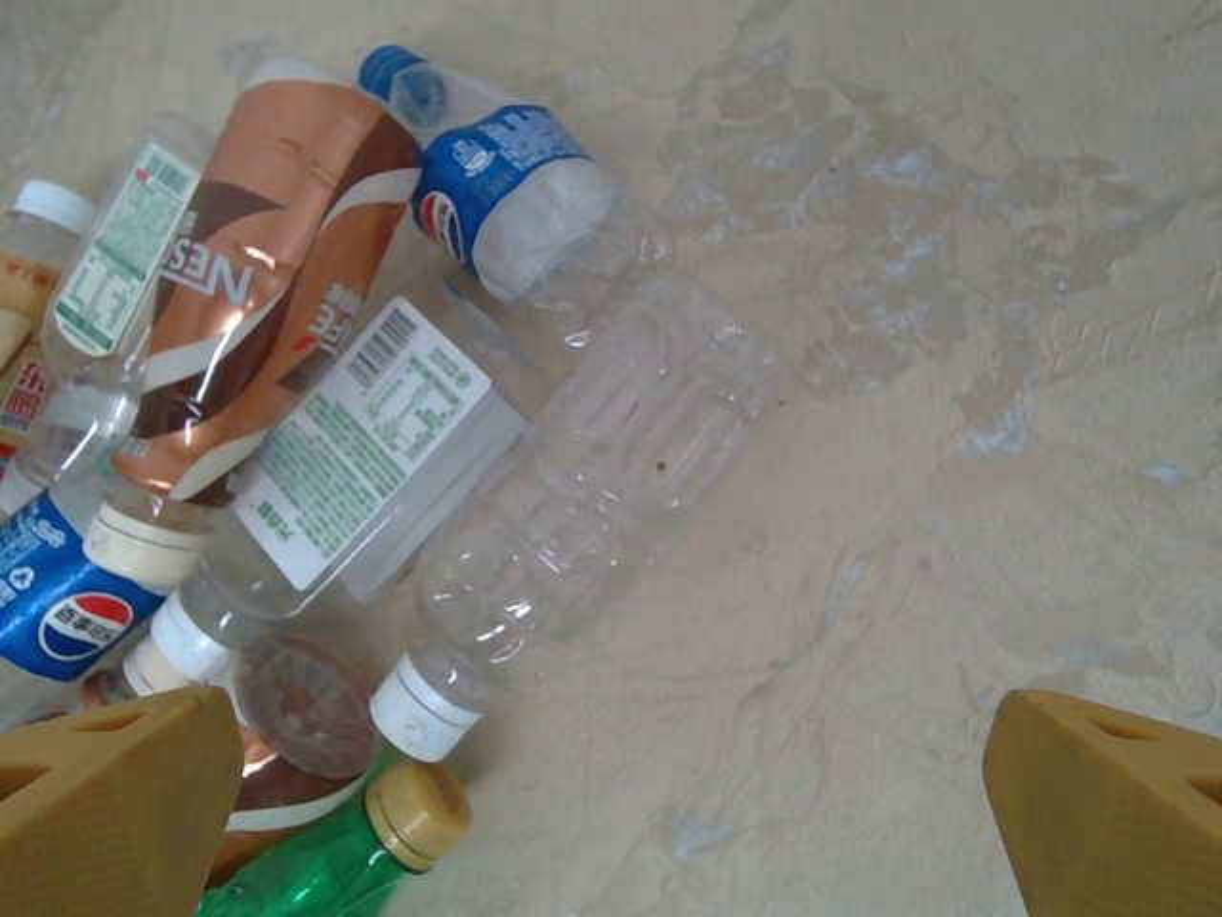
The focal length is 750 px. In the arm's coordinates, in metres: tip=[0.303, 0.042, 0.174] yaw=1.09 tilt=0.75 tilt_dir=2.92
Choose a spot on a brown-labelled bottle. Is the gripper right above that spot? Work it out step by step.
Brown-labelled bottle: at (268, 268)
Where the gripper would land: (731, 677)
Offset right in the picture: about -0.121 m
Offset up in the picture: about 0.116 m
Picture right, in the arm's axes = (cos(yaw), sin(yaw)) = (cos(1.09), sin(1.09)) = (0.462, 0.887)
Picture up, in the arm's axes = (-sin(yaw), cos(yaw)) = (-0.887, 0.462)
Move = offset right * picture right + offset up * picture up = -0.121 * (0.462, 0.887) + 0.116 * (-0.887, 0.462) = (-0.159, -0.054) m
Target = tip + move = (0.303, 0.042) + (-0.159, -0.054) = (0.144, -0.012) m
Distance to move = sqrt((-0.159)^2 + (-0.054)^2) = 0.168 m
Lined up (within 0.02 m)? 0.168 >= 0.02, so no
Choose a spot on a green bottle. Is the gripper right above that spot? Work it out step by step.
Green bottle: at (342, 860)
Where the gripper would land: (731, 677)
Offset right in the picture: about -0.109 m
Offset up in the picture: about -0.050 m
Picture right, in the arm's axes = (cos(yaw), sin(yaw)) = (cos(1.09), sin(1.09)) = (0.462, 0.887)
Picture up, in the arm's axes = (-sin(yaw), cos(yaw)) = (-0.887, 0.462)
Move = offset right * picture right + offset up * picture up = -0.109 * (0.462, 0.887) + (-0.050) * (-0.887, 0.462) = (-0.006, -0.120) m
Target = tip + move = (0.303, 0.042) + (-0.006, -0.120) = (0.297, -0.078) m
Distance to move = sqrt((-0.006)^2 + (-0.120)^2) = 0.120 m
Lined up (within 0.02 m)? 0.120 >= 0.02, so no
